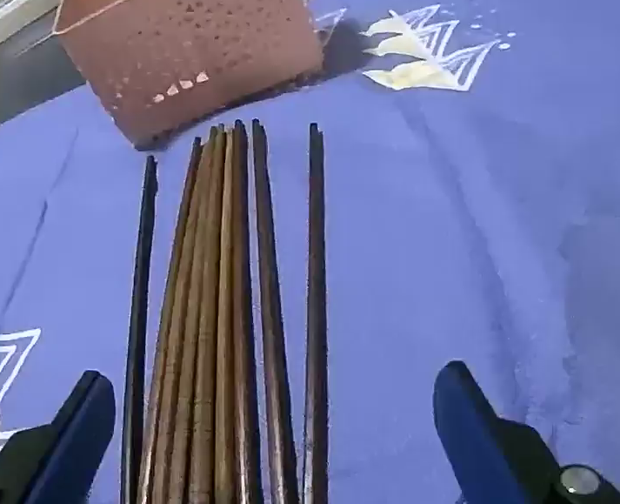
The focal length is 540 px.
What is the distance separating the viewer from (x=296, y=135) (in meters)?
0.303

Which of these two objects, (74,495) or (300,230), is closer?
(74,495)

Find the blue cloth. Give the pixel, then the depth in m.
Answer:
[572,258], 0.184 m

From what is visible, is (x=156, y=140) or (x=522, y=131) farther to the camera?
(x=156, y=140)

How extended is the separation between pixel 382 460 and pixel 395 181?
0.435ft

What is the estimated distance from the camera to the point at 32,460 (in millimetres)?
80

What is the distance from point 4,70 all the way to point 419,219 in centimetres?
82.9

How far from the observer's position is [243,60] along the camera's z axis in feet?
1.093

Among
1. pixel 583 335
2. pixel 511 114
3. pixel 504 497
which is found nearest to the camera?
pixel 504 497

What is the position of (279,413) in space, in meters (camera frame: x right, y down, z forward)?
(-0.011, 0.058, 0.187)

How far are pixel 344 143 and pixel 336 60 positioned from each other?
0.102 metres

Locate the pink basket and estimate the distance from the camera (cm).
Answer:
[185, 53], 32.1 cm

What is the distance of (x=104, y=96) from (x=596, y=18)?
0.332 m

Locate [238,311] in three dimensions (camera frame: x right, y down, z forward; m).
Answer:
(-0.030, 0.025, 0.225)

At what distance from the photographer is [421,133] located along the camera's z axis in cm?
26.5

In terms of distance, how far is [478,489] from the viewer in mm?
90

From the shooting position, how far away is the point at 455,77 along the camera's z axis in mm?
290

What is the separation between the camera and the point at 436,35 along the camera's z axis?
333mm

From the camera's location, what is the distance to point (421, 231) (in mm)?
222
